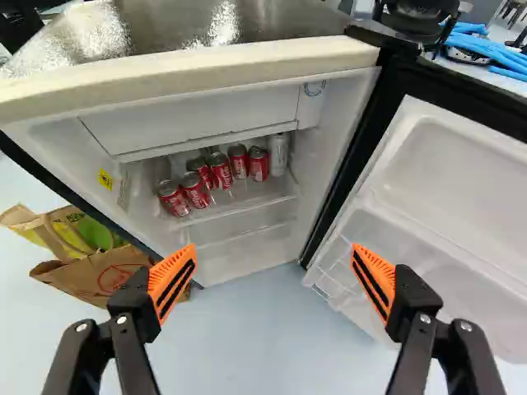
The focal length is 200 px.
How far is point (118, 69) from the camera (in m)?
0.180
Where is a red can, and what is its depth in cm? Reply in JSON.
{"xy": [169, 191], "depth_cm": 47.5}
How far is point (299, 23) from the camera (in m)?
0.261
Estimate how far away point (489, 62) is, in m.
2.073
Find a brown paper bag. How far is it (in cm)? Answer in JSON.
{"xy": [90, 279], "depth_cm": 59.9}
